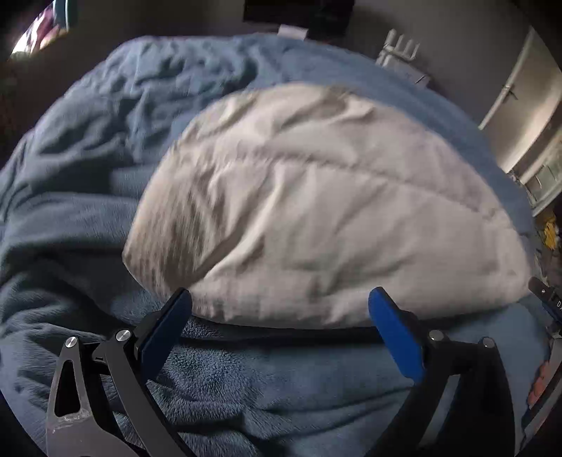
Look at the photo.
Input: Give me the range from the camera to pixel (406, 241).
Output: 14 centimetres.
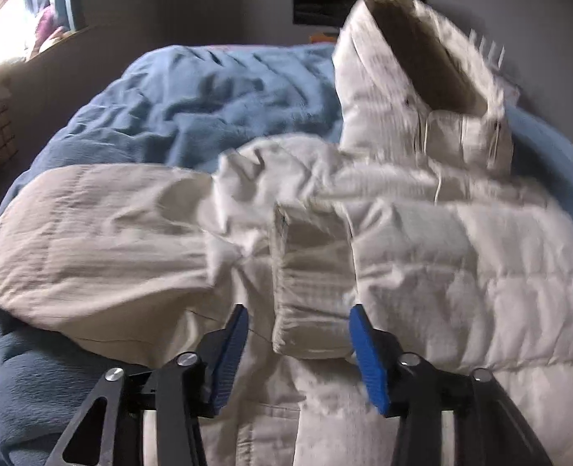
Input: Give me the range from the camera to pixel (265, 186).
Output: 24 centimetres.
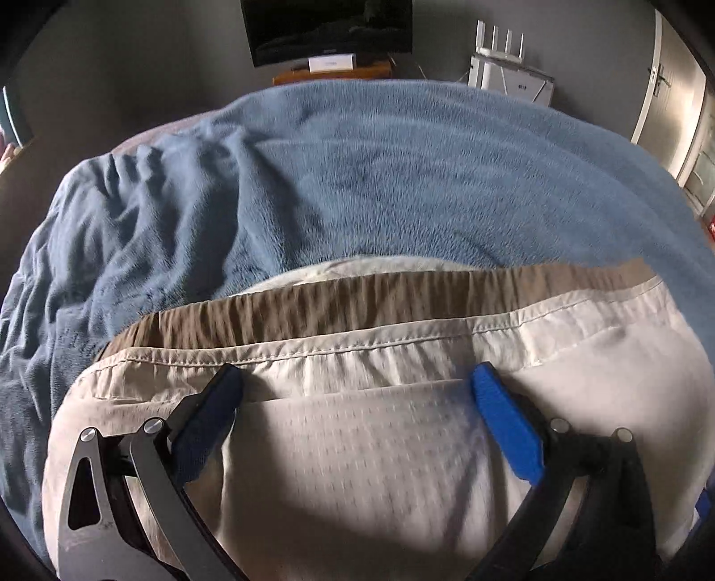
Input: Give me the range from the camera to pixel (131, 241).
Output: 21 centimetres.
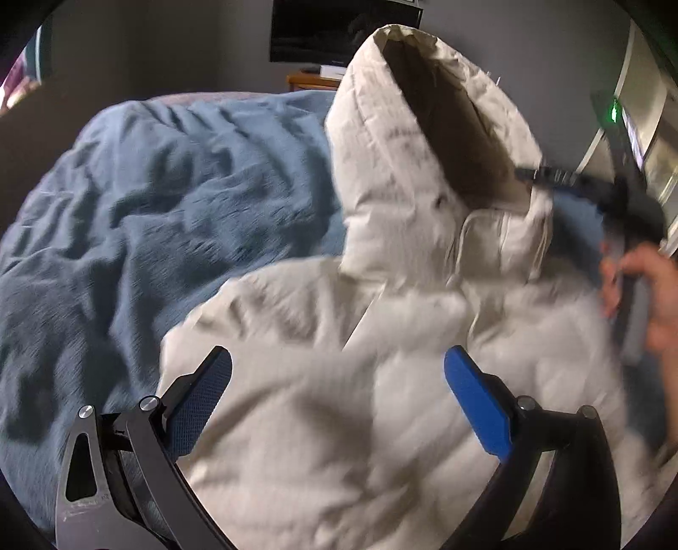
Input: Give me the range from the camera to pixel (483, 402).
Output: 7 centimetres.
